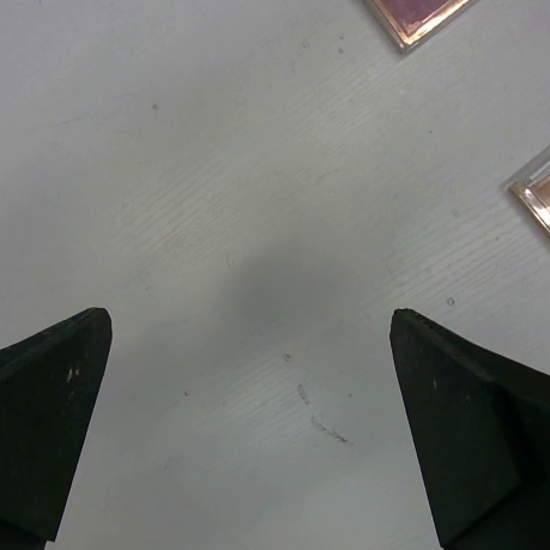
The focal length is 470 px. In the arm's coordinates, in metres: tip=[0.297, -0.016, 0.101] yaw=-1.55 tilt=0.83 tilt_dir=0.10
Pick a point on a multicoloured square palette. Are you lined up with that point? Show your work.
Multicoloured square palette: at (413, 5)
Spot straight below the gripper: (272, 286)
Gap right in the picture ≈ 0.072 m
Gap up in the picture ≈ 0.142 m
Picture right, in the arm's axes = (cos(yaw), sin(yaw)) = (cos(-1.55), sin(-1.55)) = (0.021, -1.000)
Picture up, in the arm's axes = (-sin(yaw), cos(yaw)) = (1.000, 0.021)
Move = gap right × picture right + gap up × picture up = 0.072 × (0.021, -1.000) + 0.142 × (1.000, 0.021) = (0.144, -0.069) m
New position = tip + move = (0.297, -0.016) + (0.144, -0.069) = (0.441, -0.085) m
Distance to move = √(0.144² + (-0.069)²) = 0.160 m
Lined up (within 0.02 m)? 0.160 ≥ 0.02, so no
